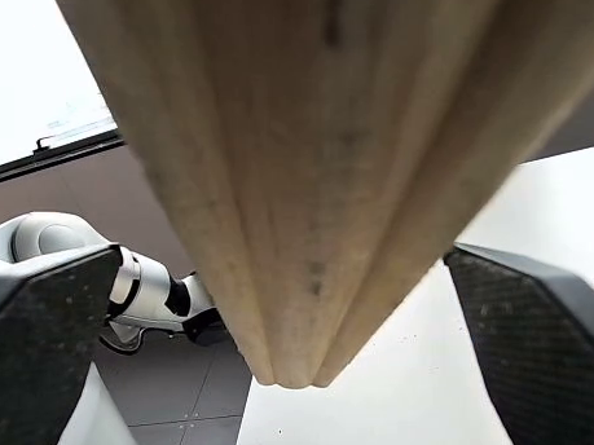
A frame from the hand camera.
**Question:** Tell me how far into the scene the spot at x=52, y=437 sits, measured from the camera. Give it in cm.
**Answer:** Approximately 7.0 centimeters.

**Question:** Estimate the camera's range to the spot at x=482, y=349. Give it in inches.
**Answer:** I'd say 3.3 inches.

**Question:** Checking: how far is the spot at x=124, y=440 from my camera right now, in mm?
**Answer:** The spot at x=124, y=440 sits about 271 millimeters away.

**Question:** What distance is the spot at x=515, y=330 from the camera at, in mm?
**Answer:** I'd estimate 71 millimeters.

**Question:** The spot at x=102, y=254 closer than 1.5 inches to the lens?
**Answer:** nope

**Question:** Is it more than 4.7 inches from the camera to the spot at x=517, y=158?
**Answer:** nope

